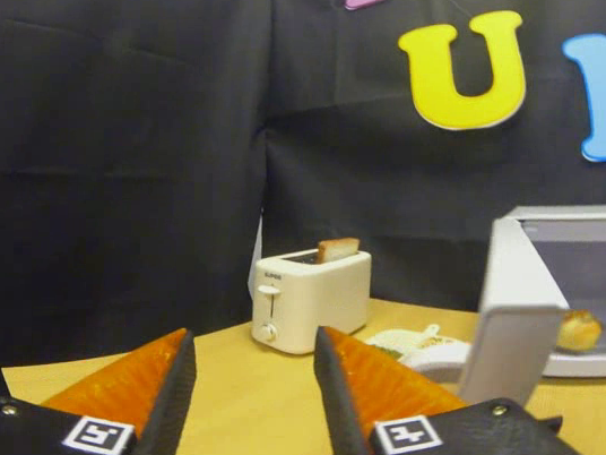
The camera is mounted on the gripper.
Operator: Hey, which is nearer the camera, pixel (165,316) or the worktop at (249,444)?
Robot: the worktop at (249,444)
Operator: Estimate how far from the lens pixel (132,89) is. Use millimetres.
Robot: about 733 millimetres
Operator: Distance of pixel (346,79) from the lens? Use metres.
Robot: about 0.867 metres
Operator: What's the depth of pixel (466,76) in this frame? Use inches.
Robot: about 26.8 inches
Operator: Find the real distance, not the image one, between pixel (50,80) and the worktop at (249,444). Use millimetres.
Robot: about 815 millimetres
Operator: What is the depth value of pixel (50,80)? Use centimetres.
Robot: about 58.5 centimetres
